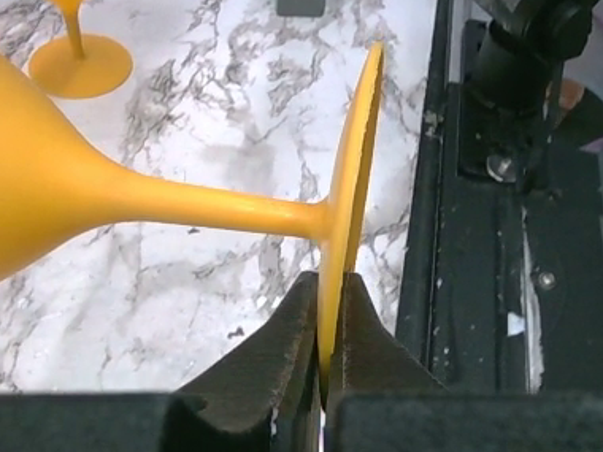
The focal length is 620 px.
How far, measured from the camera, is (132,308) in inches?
14.83

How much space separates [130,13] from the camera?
21.34 inches

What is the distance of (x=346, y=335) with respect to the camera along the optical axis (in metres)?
0.103

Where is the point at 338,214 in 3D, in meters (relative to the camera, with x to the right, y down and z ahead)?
(0.007, -0.002, 0.118)

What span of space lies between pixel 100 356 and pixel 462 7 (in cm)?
46.0

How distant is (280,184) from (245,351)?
34.7 centimetres

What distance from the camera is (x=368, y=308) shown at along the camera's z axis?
119 millimetres

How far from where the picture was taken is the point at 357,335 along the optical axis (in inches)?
4.05

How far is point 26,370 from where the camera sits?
0.350 m

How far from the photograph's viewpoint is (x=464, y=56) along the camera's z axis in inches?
21.37

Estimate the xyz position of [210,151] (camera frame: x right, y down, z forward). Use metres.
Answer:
(-0.065, -0.054, 0.455)

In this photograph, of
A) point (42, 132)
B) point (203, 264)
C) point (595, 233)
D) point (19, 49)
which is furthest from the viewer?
point (19, 49)

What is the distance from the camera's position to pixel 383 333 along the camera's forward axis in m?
0.104

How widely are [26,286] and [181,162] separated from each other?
0.129m

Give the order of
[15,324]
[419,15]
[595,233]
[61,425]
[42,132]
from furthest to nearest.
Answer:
1. [419,15]
2. [595,233]
3. [15,324]
4. [42,132]
5. [61,425]

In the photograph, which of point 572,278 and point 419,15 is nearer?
point 572,278

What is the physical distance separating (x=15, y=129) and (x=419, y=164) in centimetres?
37.2

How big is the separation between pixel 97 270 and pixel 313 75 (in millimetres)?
238

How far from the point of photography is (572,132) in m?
0.501

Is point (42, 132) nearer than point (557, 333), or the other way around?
point (42, 132)

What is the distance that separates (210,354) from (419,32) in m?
0.362

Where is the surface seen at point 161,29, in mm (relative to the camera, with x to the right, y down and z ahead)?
(-118, -166, 532)

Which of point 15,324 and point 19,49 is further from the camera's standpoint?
point 19,49
